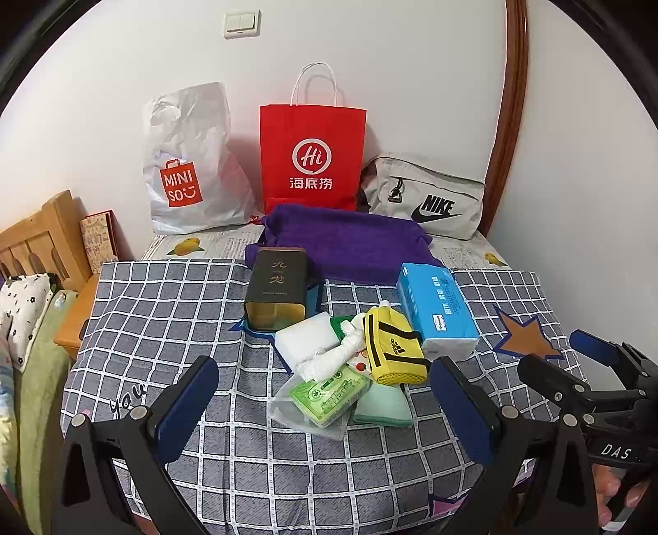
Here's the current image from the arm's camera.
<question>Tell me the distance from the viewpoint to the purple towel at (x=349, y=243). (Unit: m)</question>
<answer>~0.525 metres</answer>
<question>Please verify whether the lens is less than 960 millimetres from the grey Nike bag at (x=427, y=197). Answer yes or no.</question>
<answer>Yes</answer>
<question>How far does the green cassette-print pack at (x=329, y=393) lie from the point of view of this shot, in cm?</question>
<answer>~24.9 centimetres</answer>
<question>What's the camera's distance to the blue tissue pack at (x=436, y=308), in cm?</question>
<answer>~32.2 centimetres</answer>
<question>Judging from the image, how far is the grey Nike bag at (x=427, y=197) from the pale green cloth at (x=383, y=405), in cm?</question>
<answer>~49.3 centimetres</answer>
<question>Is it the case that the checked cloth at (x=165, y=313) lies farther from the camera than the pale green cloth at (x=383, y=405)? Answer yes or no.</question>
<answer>Yes</answer>
